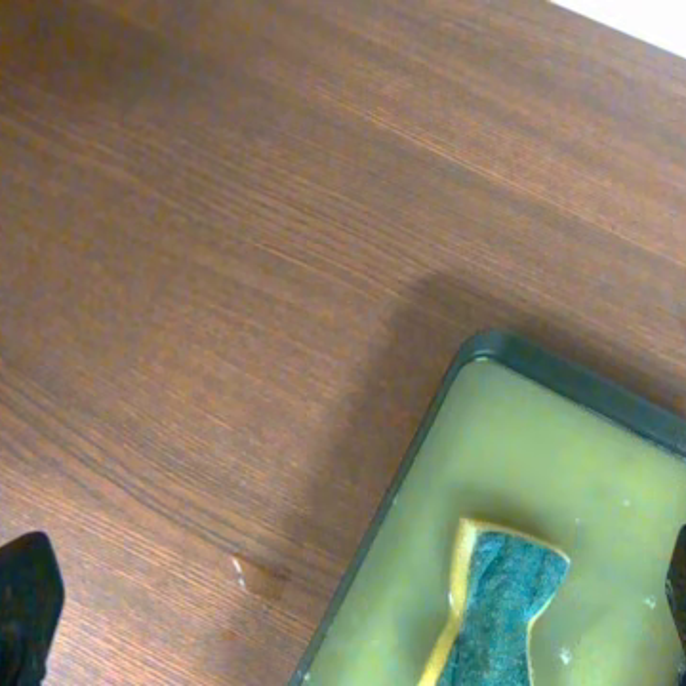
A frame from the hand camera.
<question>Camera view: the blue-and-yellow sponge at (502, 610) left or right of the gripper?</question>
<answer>right</answer>
